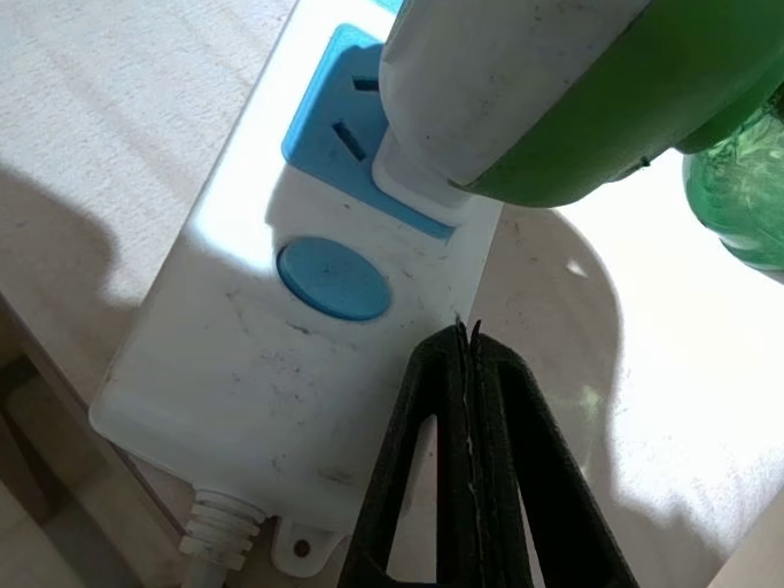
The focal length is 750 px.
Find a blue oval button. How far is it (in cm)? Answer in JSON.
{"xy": [327, 273], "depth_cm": 12.9}
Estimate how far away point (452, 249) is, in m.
0.141
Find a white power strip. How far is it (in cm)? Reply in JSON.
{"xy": [245, 400], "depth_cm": 12.2}
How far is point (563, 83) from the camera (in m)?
0.090
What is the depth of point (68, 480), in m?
0.827
